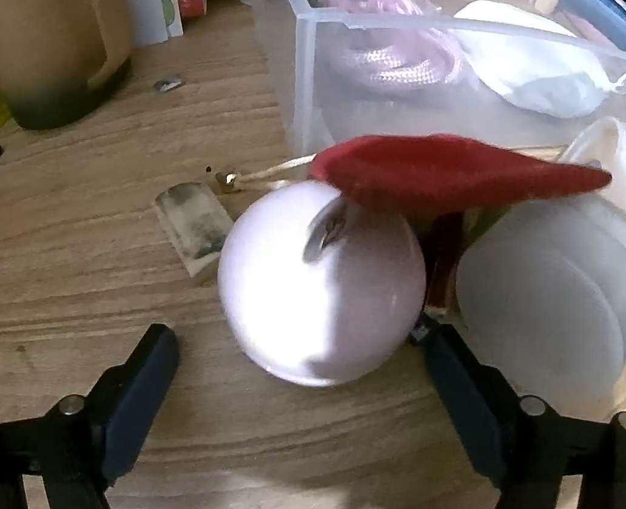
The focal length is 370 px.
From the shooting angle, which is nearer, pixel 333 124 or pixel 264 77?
pixel 333 124

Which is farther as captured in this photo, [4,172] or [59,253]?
[4,172]

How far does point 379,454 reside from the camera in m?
0.107

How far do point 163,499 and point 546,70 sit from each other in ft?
0.721

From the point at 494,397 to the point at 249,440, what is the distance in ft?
0.246

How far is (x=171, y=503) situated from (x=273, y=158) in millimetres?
145

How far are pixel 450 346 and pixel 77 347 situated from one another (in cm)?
12.8

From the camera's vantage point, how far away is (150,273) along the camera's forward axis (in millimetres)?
134

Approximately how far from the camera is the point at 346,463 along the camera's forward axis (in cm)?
10.6

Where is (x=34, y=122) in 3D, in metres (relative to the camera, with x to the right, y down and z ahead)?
(-0.158, -0.073, 0.159)

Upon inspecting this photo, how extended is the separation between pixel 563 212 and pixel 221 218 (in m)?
0.113

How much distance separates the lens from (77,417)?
2.56 inches

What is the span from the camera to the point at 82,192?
0.150 metres

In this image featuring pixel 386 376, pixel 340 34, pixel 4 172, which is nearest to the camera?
pixel 340 34

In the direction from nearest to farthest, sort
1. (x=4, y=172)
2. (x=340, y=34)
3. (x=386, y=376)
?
(x=340, y=34) → (x=386, y=376) → (x=4, y=172)

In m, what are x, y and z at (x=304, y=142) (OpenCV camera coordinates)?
(-0.003, -0.042, 0.136)

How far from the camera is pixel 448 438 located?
0.110 m

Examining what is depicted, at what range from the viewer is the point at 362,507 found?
9.9cm

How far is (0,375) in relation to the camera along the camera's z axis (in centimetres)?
10.6

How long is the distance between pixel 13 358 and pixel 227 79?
181 mm

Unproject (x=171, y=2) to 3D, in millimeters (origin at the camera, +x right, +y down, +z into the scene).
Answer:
(-95, -169, 197)

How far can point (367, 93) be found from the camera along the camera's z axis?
0.122 meters

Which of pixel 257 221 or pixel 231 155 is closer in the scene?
pixel 257 221
